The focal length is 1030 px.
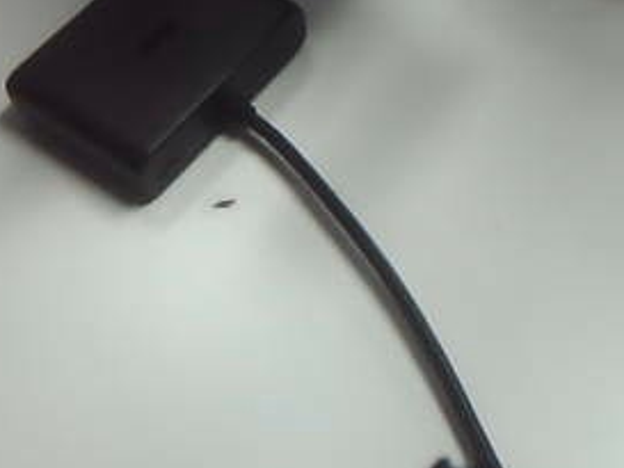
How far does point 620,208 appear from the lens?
29.7cm

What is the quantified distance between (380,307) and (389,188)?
0.125ft

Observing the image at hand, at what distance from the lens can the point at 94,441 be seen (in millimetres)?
283

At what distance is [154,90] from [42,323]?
0.07 m

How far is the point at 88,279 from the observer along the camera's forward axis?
304 mm

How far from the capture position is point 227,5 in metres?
0.32

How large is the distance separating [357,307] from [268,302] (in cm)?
2.5

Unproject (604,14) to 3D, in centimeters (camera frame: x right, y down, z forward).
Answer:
(9.5, -7.2, 33.0)

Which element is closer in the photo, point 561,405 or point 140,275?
point 561,405

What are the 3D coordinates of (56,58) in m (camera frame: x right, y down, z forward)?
(-0.073, -0.051, 0.315)

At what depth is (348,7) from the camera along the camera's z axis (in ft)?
1.11

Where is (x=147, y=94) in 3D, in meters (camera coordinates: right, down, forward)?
(-0.046, -0.040, 0.306)

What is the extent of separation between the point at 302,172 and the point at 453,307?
2.37 inches

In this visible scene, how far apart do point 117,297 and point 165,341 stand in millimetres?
20

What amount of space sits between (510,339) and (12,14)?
0.629 feet

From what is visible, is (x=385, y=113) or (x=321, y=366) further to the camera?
(x=385, y=113)

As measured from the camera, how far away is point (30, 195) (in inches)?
12.54

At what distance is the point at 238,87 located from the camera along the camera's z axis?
1.034 feet

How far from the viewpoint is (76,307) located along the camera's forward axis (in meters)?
0.30

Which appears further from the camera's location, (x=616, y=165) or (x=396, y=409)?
(x=616, y=165)

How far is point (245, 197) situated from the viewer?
31.1cm
